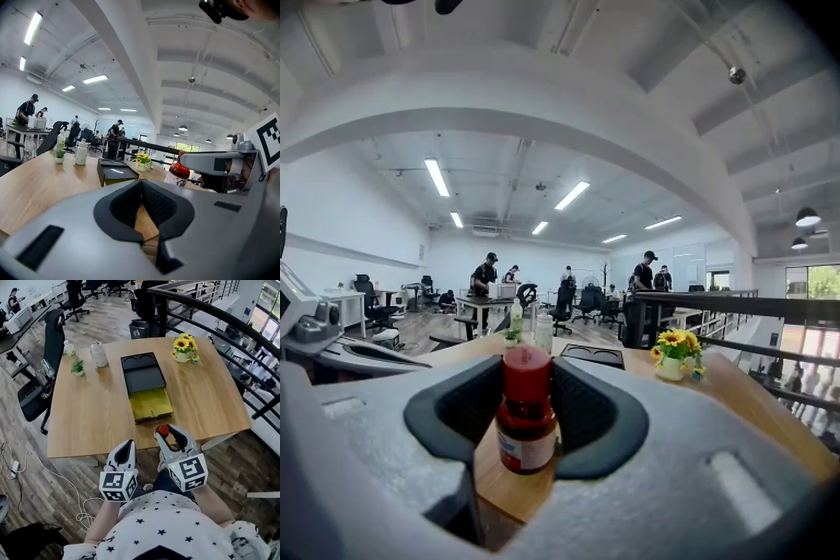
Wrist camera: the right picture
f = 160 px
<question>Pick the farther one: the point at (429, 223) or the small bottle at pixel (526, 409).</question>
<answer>point at (429, 223)</answer>
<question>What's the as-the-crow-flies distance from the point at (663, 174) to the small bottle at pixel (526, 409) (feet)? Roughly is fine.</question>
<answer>7</answer>
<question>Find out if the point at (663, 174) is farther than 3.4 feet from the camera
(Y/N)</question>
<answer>Y</answer>
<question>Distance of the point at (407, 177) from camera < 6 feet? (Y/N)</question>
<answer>N</answer>
